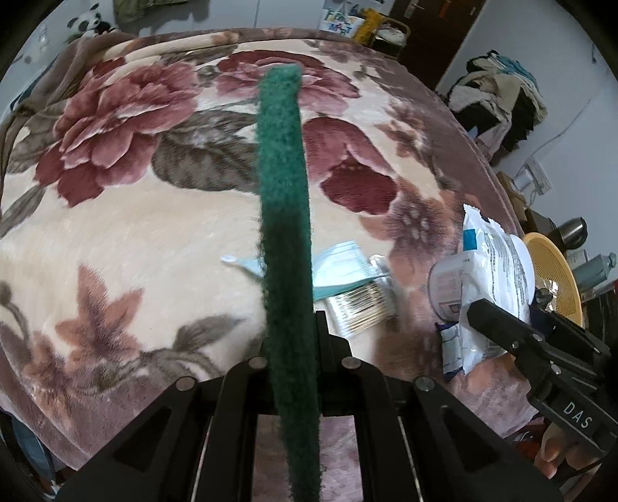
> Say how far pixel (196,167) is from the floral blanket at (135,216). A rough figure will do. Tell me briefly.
Roughly 128 millimetres.
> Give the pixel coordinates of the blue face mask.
(340,267)
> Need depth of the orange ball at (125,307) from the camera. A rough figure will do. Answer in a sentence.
I don't see any orange ball in this image.
